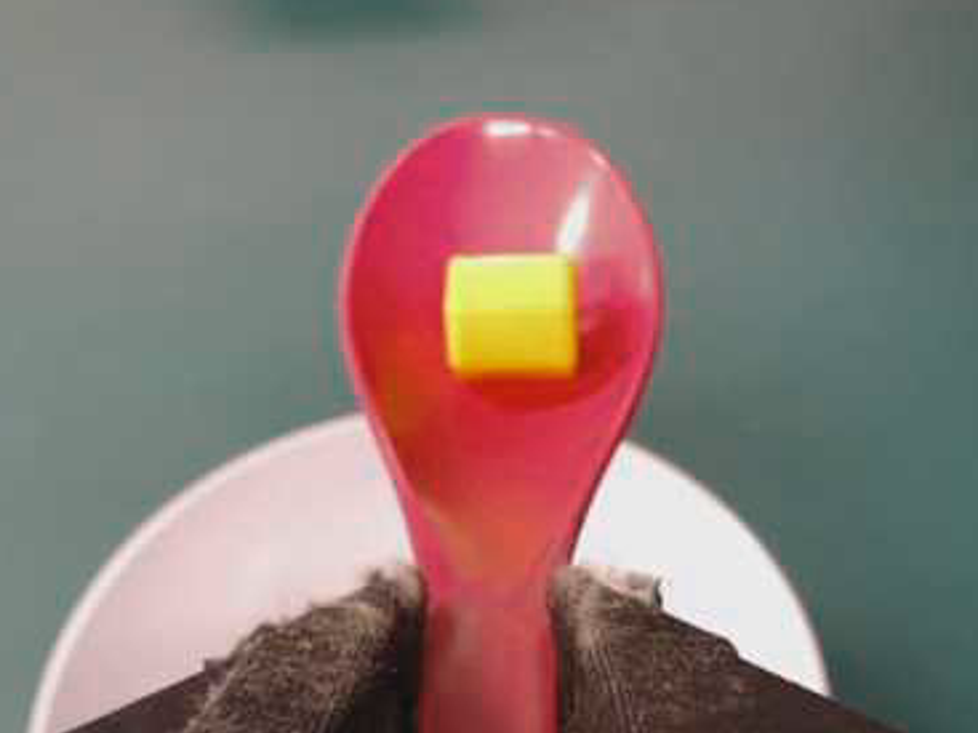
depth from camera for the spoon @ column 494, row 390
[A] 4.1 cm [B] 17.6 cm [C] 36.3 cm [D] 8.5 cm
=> [B] 17.6 cm
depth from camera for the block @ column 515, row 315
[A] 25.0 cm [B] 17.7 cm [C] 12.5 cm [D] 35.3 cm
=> [B] 17.7 cm
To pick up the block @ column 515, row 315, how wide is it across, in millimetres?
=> 14 mm
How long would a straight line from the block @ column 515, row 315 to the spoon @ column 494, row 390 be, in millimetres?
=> 8 mm
